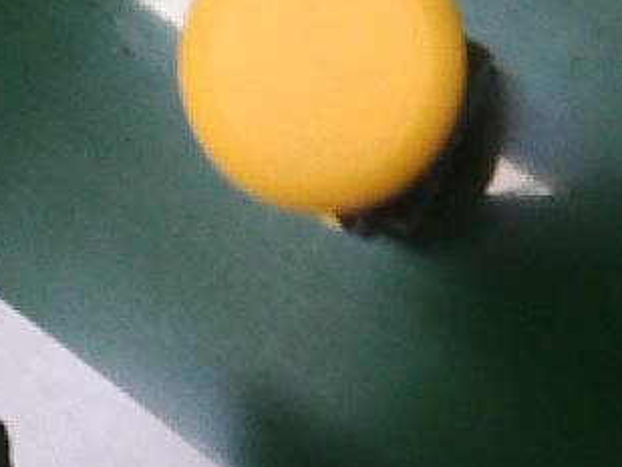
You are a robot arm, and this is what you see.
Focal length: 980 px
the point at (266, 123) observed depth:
119 mm.
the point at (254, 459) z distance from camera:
200 mm.
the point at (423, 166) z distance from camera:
119 mm.
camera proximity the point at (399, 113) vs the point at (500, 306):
The point at (399, 113).
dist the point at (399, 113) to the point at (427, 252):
79 mm.
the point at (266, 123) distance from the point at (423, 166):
20 mm.
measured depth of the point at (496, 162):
188 mm.
